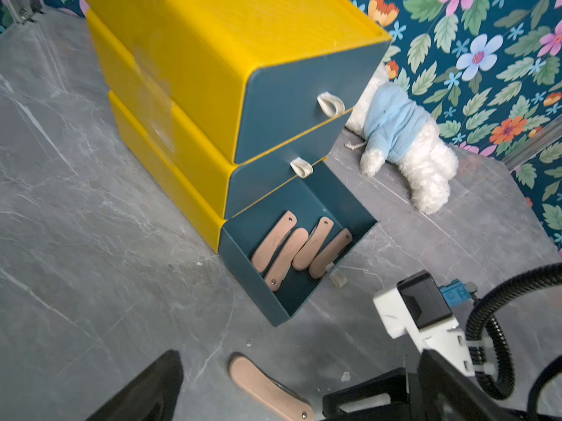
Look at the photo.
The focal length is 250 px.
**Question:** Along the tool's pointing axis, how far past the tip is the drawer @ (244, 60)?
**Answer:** 9.6 centimeters

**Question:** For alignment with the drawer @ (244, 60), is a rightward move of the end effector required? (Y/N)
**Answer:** N

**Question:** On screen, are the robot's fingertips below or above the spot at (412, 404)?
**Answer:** above

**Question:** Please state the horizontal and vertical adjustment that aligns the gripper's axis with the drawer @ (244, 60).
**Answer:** 3.3 centimeters left / 10.1 centimeters up

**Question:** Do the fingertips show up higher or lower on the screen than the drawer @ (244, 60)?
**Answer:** lower

